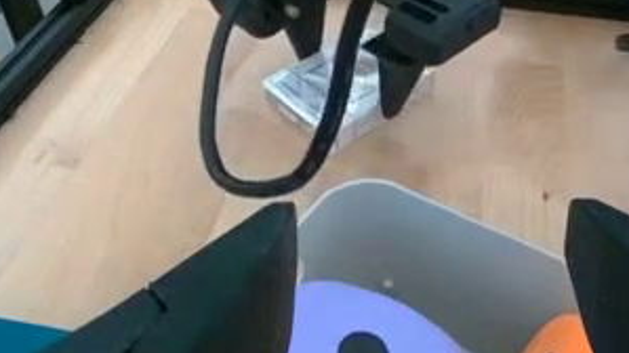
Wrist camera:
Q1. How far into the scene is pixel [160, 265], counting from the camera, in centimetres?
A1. 36 centimetres

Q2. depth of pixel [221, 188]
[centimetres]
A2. 37 centimetres

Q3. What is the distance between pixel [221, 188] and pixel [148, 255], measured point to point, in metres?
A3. 0.05 metres

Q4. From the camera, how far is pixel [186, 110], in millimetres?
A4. 441 millimetres

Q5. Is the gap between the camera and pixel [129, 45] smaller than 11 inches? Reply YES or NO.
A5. NO

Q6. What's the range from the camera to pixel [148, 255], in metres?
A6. 0.36 metres

